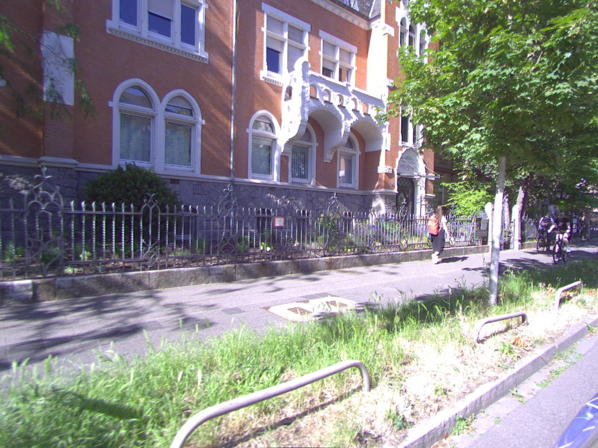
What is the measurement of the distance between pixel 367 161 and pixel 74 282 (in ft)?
50.3

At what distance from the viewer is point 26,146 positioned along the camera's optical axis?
990cm

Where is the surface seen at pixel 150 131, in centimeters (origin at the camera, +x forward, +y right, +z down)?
(1209, -482, -291)

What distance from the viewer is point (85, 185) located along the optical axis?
936 cm

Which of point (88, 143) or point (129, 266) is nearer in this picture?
point (129, 266)

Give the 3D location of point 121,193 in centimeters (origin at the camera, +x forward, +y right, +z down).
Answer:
(936, -447, -75)

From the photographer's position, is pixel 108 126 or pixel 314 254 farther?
pixel 108 126

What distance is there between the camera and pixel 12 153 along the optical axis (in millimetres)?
9693

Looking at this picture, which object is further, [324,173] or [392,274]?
[324,173]

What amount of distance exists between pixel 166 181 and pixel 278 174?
4679mm

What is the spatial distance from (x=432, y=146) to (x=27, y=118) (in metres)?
10.3

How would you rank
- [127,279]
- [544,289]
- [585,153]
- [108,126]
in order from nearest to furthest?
[127,279]
[544,289]
[585,153]
[108,126]

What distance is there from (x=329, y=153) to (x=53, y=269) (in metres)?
12.7

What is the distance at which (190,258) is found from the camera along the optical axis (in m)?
7.69

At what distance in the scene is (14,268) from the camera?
5.68m

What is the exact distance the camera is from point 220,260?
751 centimetres

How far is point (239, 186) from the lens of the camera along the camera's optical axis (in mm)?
14039

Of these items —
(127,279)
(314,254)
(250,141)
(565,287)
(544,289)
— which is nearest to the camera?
(127,279)

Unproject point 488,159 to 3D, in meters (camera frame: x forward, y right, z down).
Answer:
(5.36, 2.75, -0.91)

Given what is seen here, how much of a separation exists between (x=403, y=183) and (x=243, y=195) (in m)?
9.28

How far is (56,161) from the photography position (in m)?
9.76

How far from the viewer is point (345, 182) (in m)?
18.1

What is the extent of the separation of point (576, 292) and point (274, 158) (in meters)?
11.2
